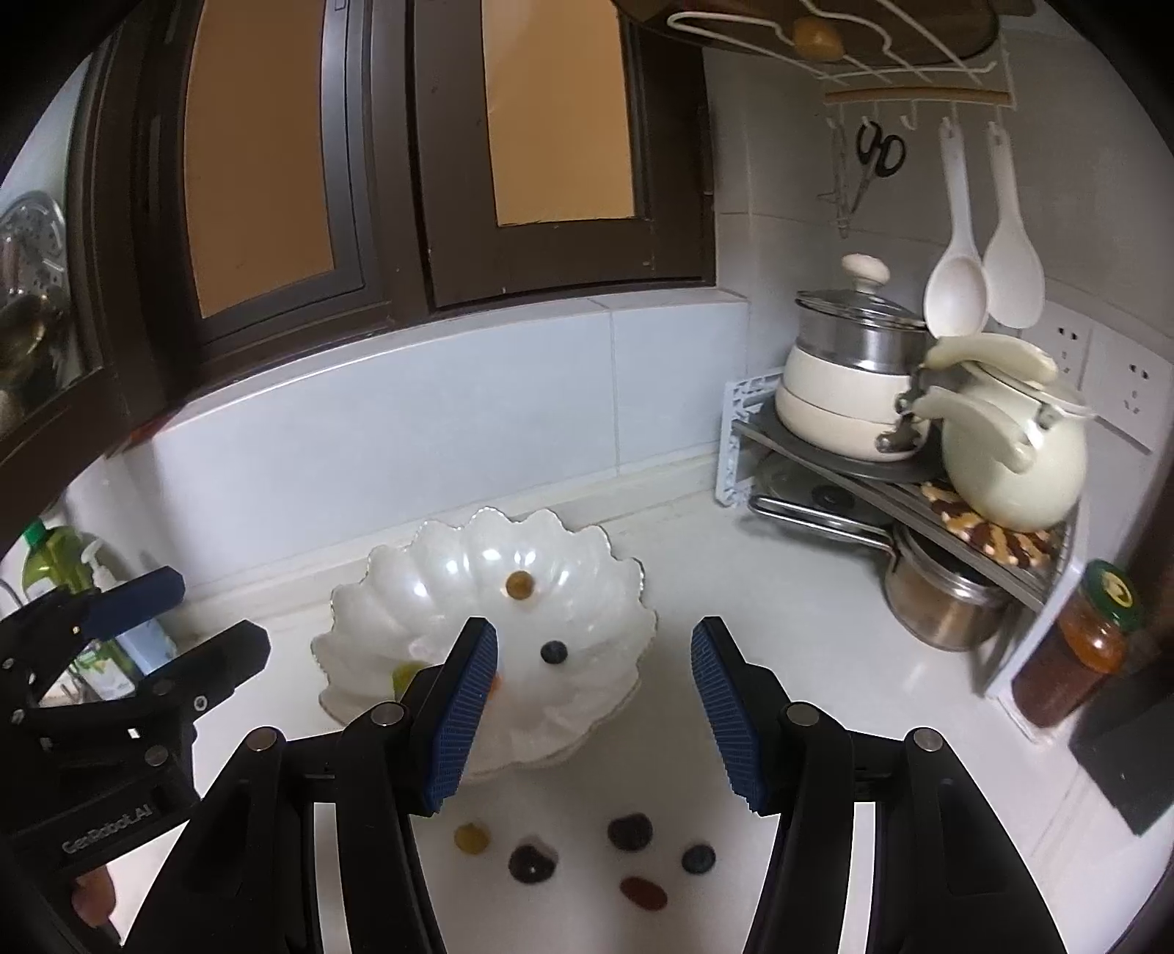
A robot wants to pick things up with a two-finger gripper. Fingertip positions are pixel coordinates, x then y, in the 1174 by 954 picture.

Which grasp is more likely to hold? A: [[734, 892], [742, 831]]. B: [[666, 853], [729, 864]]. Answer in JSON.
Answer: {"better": "B", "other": "misses"}

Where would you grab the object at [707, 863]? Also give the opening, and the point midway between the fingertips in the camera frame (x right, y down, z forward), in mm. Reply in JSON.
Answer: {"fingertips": [[671, 844], [726, 875]], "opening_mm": 46, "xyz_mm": [68, 232, 222]}

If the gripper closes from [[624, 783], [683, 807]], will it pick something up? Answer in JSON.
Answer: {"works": false, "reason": "misses"}

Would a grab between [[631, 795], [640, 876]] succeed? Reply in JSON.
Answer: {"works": true}

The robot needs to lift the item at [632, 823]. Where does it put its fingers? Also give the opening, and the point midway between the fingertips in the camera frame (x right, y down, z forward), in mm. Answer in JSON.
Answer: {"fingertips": [[630, 806], [631, 864]], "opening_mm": 44, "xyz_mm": [24, 219, 242]}

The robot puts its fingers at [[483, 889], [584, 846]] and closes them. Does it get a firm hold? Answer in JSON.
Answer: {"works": true}

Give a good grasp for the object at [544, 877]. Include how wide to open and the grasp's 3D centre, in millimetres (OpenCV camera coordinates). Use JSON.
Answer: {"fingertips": [[506, 890], [559, 847]], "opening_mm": 49, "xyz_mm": [-40, 237, 222]}

